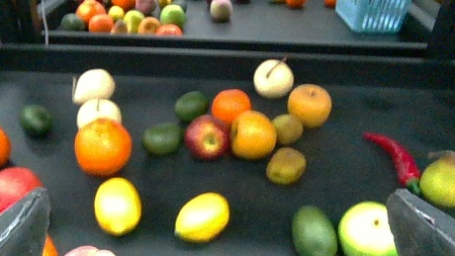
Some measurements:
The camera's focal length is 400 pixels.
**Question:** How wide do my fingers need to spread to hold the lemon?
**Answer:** about 3.5 in

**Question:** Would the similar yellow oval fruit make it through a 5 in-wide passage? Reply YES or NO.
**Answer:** YES

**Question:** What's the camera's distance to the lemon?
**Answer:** about 22.1 in

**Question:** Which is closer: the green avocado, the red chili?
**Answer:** the green avocado

